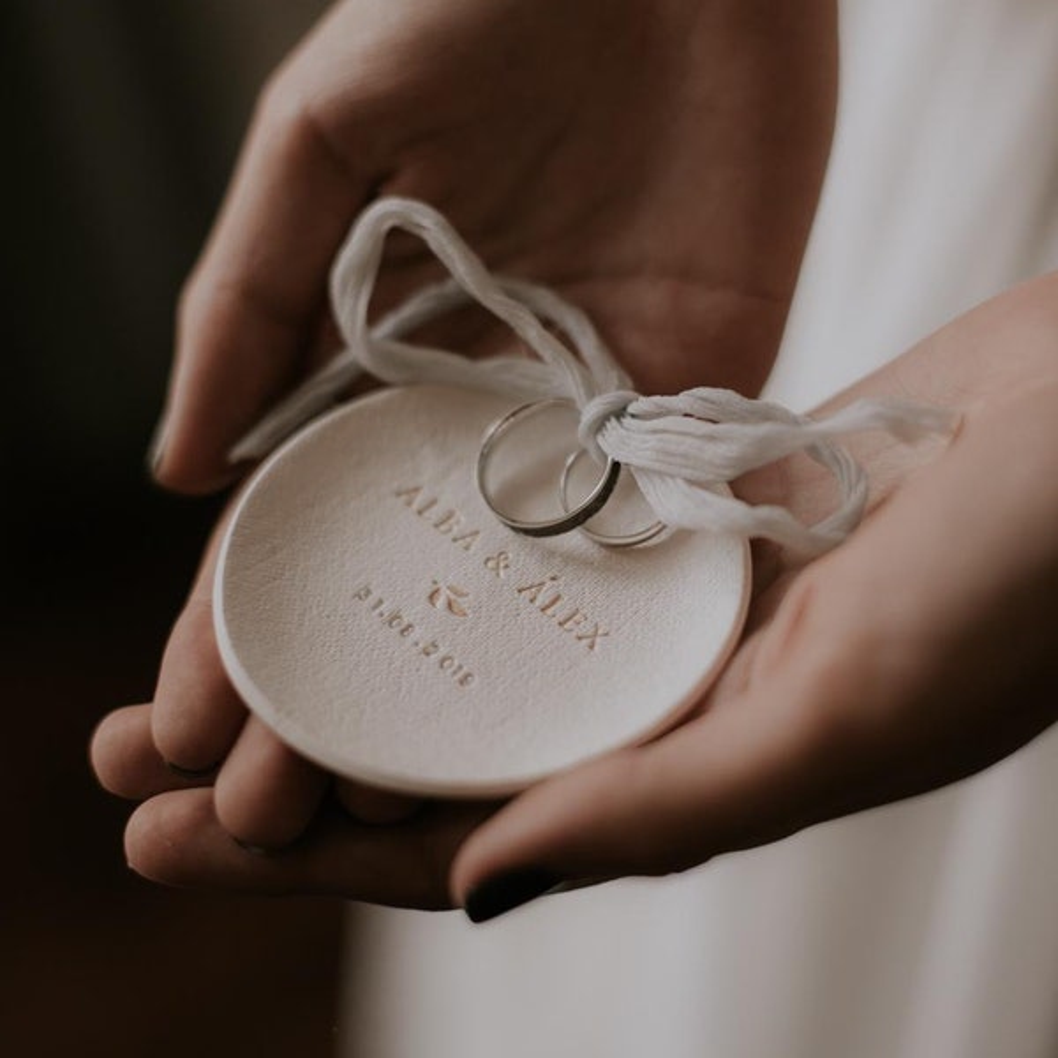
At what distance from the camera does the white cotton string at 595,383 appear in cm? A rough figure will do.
29 centimetres
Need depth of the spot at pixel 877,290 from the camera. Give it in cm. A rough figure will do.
34 centimetres
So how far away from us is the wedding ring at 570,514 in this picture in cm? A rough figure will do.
27 centimetres
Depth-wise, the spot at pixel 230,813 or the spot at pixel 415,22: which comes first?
the spot at pixel 230,813
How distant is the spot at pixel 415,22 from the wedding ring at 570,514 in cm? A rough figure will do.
9 centimetres
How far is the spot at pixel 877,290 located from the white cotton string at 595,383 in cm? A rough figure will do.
8 centimetres
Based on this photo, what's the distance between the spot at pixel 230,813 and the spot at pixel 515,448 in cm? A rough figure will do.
7 centimetres
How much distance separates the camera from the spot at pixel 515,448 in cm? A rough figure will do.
29 centimetres
